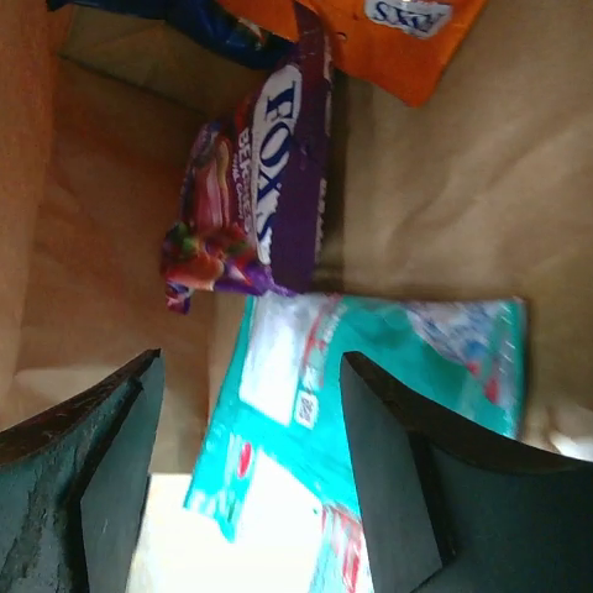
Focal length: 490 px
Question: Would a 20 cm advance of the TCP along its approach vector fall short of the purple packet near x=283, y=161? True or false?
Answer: False.

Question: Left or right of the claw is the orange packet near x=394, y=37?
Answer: right

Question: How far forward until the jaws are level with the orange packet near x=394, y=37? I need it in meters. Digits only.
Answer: 0.135

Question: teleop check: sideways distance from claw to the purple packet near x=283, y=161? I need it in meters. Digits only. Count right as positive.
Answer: +0.012

